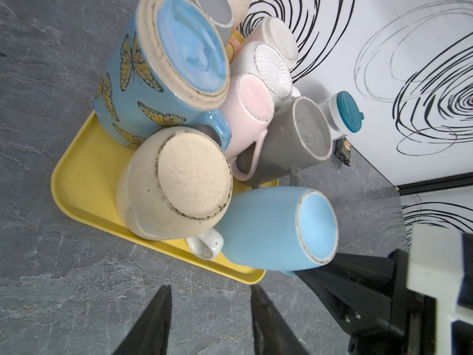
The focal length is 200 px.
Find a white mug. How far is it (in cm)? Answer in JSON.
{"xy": [259, 61], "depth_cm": 24.9}
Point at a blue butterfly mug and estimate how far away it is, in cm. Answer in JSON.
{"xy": [163, 85], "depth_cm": 12.9}
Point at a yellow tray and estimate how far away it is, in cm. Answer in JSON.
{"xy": [86, 174], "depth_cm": 19.4}
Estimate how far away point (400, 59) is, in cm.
40.8
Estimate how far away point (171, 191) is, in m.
0.138
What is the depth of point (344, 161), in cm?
50.4
